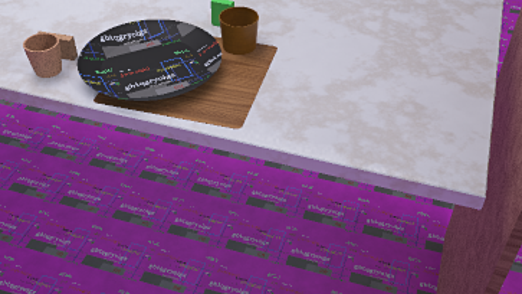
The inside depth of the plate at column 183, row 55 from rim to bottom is 0.018 metres.
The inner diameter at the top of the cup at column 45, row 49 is 0.054 metres.
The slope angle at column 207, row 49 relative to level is 26°.
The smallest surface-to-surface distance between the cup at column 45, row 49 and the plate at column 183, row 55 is 0.028 metres.
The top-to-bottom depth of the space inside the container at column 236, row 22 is 0.053 metres.
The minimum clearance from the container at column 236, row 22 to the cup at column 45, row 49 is 0.281 metres.
